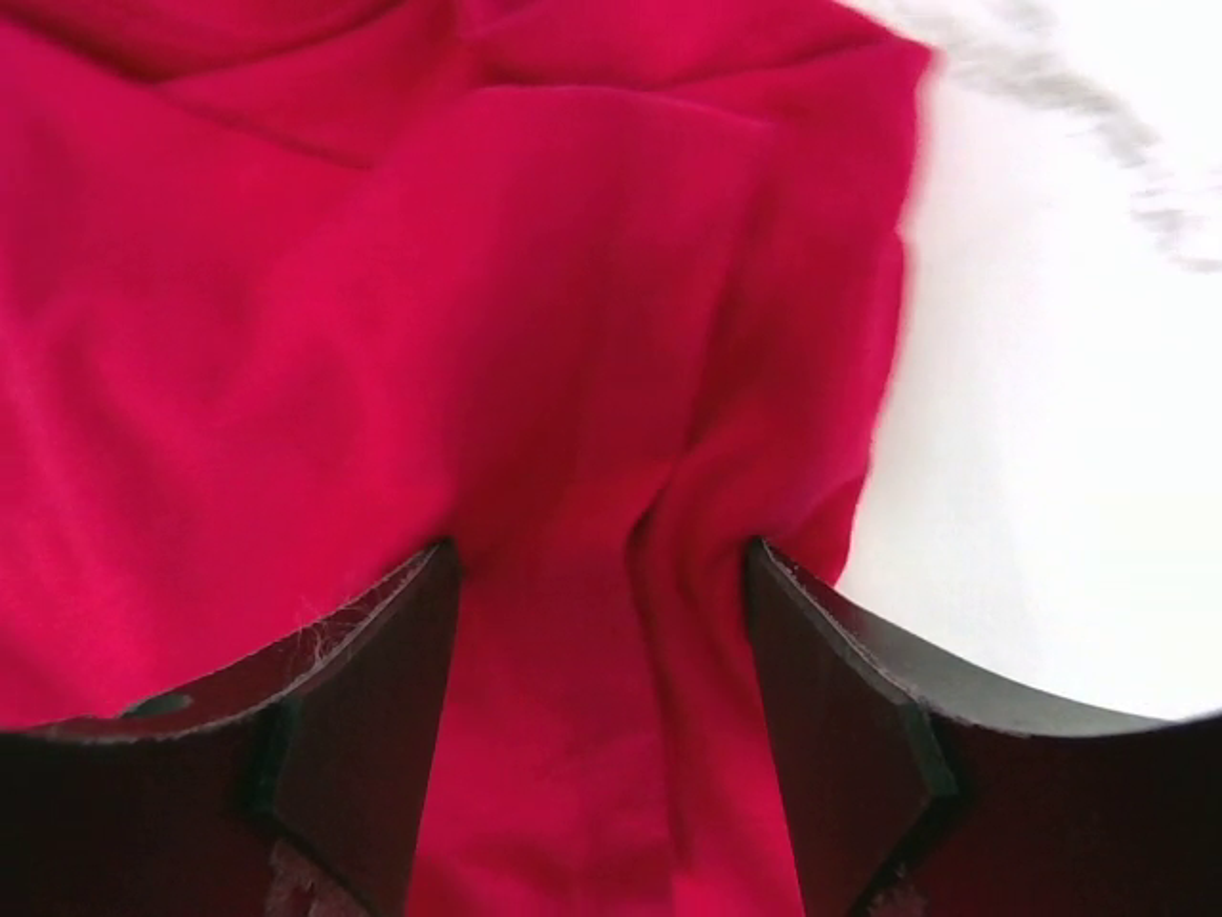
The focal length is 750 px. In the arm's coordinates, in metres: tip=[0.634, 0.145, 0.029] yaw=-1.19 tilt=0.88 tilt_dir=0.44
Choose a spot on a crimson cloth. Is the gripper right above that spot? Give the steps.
Crimson cloth: pixel (382, 287)
Going straight down, the gripper lands at: (598, 563)
Error right in the picture ≈ -0.040 m
Error up in the picture ≈ 0.054 m
Picture right, in the arm's axes = (cos(yaw), sin(yaw)) = (cos(-1.19), sin(-1.19)) = (0.372, -0.928)
Picture up, in the arm's axes = (-sin(yaw), cos(yaw)) = (0.928, 0.372)
Move = error right × picture right + error up × picture up = -0.040 × (0.372, -0.928) + 0.054 × (0.928, 0.372) = (0.035, 0.057) m
Target = tip + move = (0.634, 0.145) + (0.035, 0.057) = (0.669, 0.202) m
Length of the move = √(0.035² + 0.057²) = 0.067 m
Lined up (within 0.02 m)? 0.067 ≥ 0.02, so no
